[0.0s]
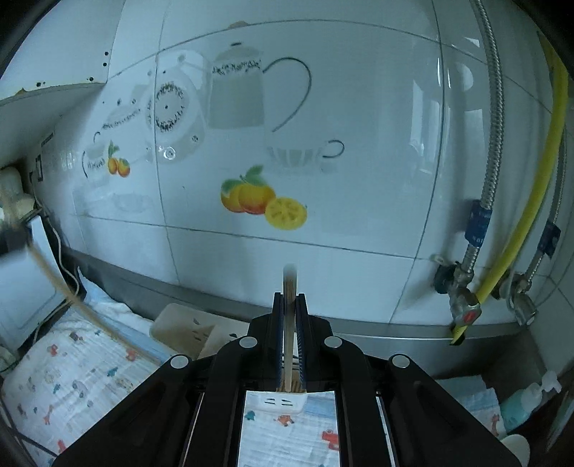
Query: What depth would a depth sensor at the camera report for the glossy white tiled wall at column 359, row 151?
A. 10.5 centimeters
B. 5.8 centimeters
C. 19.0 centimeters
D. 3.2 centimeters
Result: C
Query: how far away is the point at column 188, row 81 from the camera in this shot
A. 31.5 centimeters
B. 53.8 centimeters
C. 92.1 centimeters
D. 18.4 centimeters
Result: D
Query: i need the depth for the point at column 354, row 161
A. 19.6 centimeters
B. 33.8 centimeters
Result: A
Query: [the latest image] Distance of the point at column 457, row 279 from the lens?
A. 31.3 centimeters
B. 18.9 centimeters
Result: B
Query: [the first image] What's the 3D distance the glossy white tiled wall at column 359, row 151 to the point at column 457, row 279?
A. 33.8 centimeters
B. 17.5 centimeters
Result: B
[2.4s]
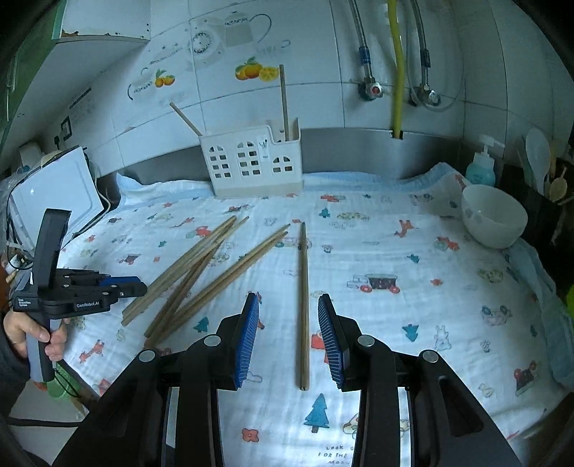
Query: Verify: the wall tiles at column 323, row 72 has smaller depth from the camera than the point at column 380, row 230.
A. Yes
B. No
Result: B
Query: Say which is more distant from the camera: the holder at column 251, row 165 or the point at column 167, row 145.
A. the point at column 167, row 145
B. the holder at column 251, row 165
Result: A
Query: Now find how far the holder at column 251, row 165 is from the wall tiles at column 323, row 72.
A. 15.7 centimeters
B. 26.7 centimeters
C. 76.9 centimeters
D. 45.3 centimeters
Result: B
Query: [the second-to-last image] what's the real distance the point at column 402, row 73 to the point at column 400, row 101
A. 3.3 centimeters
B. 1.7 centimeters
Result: A
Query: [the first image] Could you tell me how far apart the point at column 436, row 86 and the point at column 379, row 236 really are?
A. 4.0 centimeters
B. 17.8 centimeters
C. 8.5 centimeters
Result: B
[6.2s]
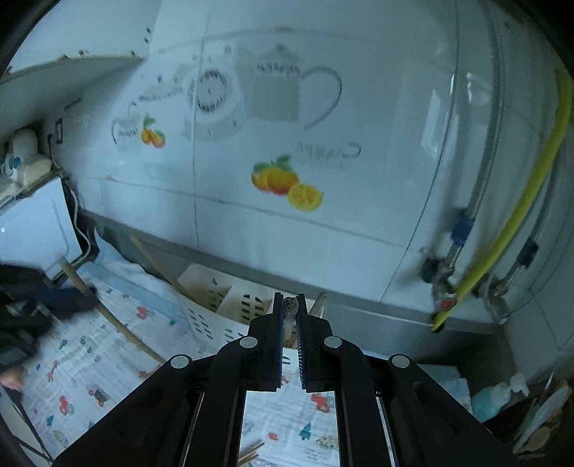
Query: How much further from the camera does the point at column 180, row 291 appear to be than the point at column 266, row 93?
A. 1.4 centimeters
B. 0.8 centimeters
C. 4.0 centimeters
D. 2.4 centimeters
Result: C
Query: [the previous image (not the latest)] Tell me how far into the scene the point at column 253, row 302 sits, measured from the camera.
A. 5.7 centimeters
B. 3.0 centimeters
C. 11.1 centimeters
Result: C
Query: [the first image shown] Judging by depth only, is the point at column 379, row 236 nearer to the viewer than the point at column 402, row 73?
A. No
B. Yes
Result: A
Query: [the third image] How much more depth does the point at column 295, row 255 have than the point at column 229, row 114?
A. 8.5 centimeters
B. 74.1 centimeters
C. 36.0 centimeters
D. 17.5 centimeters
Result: A
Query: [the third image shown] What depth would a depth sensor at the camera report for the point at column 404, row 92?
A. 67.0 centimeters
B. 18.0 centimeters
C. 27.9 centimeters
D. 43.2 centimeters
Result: B
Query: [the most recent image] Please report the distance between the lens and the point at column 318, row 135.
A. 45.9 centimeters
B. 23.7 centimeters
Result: B
